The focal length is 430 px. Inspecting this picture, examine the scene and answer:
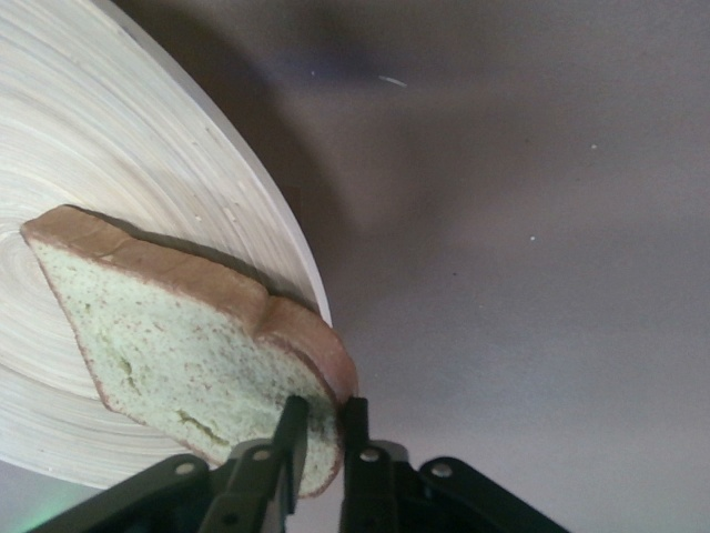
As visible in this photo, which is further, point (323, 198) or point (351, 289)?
point (351, 289)

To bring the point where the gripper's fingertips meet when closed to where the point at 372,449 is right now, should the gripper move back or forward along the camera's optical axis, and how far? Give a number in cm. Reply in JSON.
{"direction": "back", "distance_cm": 4.4}

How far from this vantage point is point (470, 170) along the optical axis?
0.156 metres

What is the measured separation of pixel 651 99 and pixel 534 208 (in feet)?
0.159

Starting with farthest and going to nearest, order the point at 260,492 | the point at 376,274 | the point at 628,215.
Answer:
1. the point at 376,274
2. the point at 628,215
3. the point at 260,492

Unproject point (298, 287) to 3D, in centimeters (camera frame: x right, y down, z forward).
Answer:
(-2.0, 0.7, 14.9)

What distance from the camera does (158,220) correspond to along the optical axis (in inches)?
6.51

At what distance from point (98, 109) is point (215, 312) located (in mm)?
76

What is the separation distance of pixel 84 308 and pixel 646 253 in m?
0.215

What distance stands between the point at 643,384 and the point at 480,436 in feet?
0.283

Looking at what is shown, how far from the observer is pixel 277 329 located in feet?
0.459

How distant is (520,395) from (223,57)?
7.92 inches

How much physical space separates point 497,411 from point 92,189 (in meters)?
0.215

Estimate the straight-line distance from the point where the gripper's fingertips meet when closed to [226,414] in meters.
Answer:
0.040

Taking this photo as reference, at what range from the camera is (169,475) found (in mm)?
106

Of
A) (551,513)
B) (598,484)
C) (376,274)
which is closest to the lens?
(376,274)

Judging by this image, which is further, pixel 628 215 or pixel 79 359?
pixel 79 359

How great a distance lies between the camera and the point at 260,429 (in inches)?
6.39

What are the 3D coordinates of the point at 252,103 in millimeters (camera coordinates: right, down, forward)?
(-38, -60, 155)

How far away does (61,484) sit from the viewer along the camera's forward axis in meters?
0.331

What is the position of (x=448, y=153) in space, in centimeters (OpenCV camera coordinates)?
(3.3, -4.1, 15.4)

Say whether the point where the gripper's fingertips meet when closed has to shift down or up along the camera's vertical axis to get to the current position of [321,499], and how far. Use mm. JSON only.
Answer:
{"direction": "down", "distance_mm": 101}

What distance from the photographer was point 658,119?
5.40 inches

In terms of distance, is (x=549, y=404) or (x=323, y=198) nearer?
(x=323, y=198)

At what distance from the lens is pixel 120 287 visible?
0.147 metres

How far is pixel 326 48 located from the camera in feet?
0.462

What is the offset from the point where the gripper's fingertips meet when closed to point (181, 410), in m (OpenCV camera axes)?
(-0.061, -0.002, 0.010)
